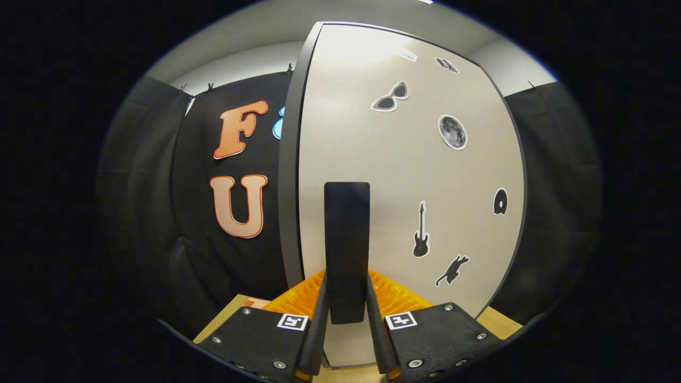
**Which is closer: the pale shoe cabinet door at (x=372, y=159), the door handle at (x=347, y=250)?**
door handle

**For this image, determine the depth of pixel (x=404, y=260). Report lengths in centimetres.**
16.0

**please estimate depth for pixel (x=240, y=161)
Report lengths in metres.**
0.584

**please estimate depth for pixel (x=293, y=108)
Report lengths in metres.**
0.139

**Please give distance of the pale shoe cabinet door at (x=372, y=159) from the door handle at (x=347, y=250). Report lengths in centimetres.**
9.2

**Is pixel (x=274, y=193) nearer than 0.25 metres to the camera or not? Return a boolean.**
False

